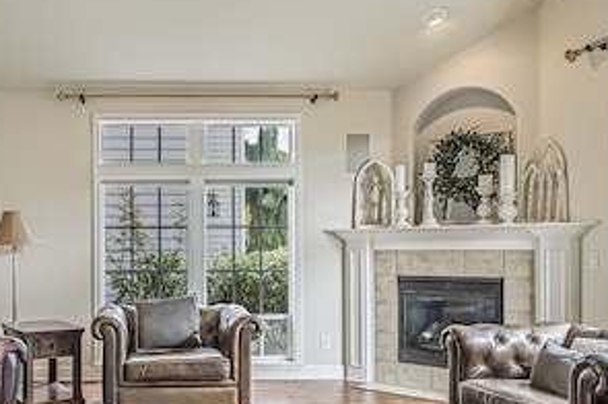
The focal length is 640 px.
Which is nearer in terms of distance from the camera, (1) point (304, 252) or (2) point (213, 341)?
(2) point (213, 341)

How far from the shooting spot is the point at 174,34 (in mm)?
5106

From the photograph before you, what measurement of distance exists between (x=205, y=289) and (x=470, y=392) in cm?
272

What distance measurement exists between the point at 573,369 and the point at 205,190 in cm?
350

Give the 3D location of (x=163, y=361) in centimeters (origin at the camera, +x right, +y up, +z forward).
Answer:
(-102, -116, 448)

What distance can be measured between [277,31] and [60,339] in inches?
115

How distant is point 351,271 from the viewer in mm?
5937

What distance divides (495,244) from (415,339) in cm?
104

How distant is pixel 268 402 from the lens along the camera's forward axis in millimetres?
5031

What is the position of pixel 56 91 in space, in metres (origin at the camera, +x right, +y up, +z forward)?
(-2.23, 1.00, 5.55)

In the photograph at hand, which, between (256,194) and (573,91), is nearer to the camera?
(573,91)

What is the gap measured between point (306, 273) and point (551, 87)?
2406 mm

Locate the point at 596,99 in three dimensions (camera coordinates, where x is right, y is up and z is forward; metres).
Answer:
(1.89, 0.67, 4.89)

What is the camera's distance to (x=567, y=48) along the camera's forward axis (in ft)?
16.9

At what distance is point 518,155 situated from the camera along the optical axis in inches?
221

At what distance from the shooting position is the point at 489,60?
5718 millimetres

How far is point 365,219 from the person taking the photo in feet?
19.9

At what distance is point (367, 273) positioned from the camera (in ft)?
19.3

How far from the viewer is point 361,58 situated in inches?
227

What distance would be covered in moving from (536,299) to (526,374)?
3.82 feet
